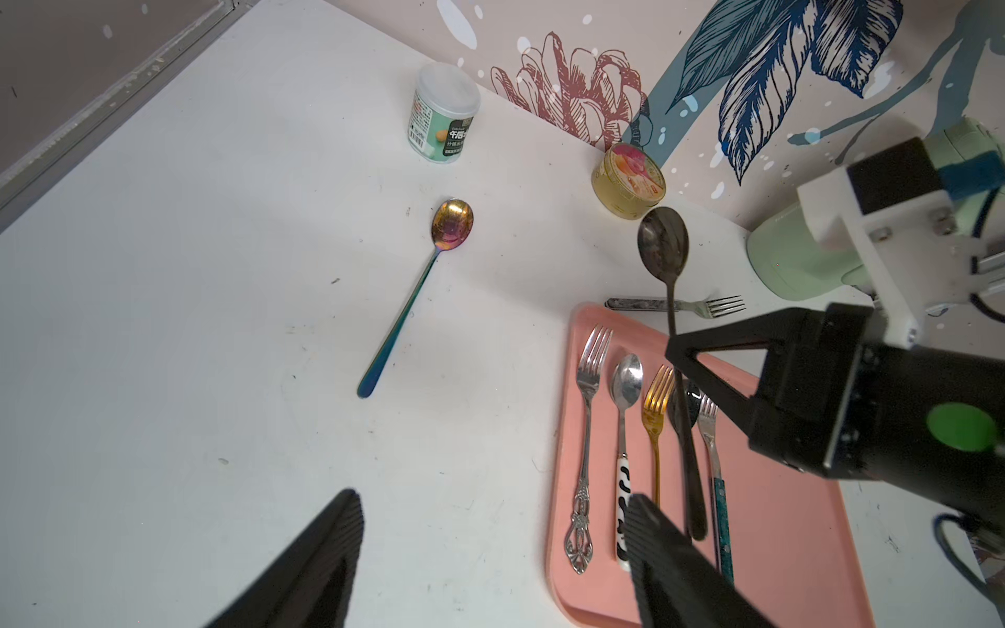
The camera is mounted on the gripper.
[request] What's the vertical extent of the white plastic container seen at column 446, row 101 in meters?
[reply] around 0.072 metres
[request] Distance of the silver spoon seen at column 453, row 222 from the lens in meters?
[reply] around 0.362 metres
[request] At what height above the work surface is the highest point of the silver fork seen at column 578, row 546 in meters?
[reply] around 0.023 metres
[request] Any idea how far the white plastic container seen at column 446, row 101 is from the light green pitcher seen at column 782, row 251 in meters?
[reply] around 0.528 metres
